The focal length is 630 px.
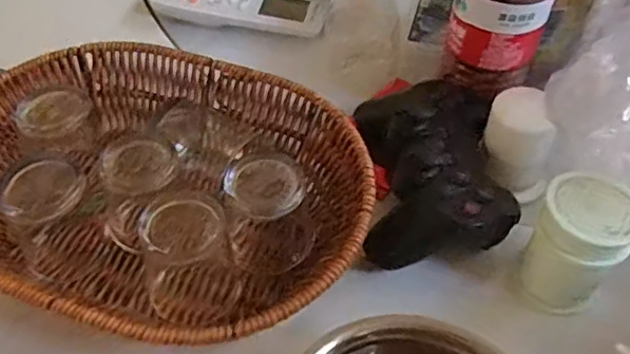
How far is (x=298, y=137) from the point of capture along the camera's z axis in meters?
0.424

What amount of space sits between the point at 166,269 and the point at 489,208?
0.199 meters

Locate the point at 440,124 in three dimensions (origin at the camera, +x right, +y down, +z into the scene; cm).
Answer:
(8.4, -3.6, 42.7)

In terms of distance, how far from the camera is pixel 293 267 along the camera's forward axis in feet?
1.261

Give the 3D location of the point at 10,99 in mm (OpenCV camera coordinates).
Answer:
(-212, -53, 423)

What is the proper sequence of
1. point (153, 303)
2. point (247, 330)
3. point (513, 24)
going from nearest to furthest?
point (247, 330), point (153, 303), point (513, 24)

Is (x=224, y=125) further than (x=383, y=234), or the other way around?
(x=224, y=125)

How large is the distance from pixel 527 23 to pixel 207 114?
0.734 ft

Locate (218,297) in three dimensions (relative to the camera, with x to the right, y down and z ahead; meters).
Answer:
(-0.058, 0.072, 0.376)

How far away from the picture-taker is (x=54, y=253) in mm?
393

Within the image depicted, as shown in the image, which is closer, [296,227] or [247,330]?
[247,330]

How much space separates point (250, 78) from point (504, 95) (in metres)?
0.169

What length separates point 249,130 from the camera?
1.453ft

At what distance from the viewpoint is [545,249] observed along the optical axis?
37.8 centimetres

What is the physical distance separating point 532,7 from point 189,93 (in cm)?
23.8

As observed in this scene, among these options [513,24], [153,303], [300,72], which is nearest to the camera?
[153,303]

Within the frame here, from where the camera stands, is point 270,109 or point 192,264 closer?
point 192,264

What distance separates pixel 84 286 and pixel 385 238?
7.45 inches

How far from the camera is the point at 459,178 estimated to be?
1.288 ft

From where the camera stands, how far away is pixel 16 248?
1.269ft

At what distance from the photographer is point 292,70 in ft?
1.808

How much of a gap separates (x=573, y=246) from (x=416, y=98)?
15.3 cm

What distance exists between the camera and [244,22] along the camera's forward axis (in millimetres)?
566
